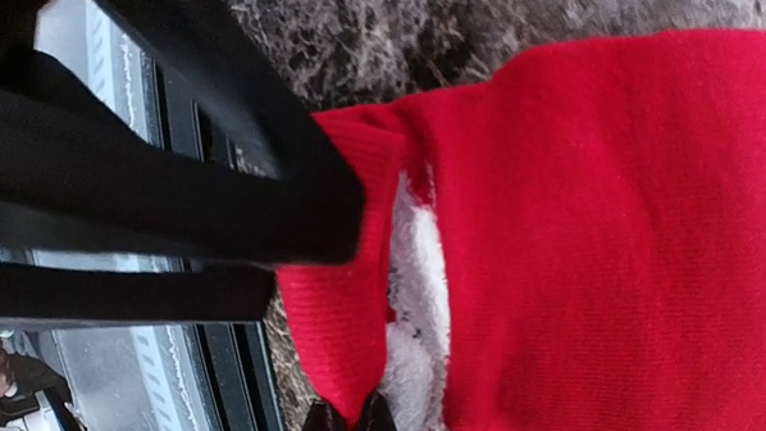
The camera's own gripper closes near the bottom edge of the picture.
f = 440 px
> need to line the fingers up with the red sock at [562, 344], which way, left or right?
right
